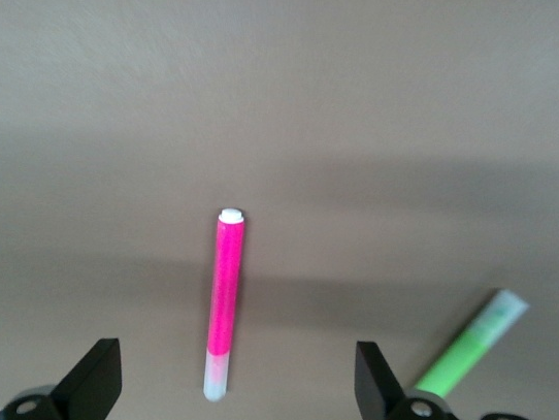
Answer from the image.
<question>Report the depth value at the green pen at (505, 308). Report lengths in inches.</question>
<answer>Close to 9.8 inches.</answer>
<question>What lateral offset do the fingertips have to make up to be aligned with the green pen in inches?</question>
<answer>Should be 6.3 inches to the right.</answer>
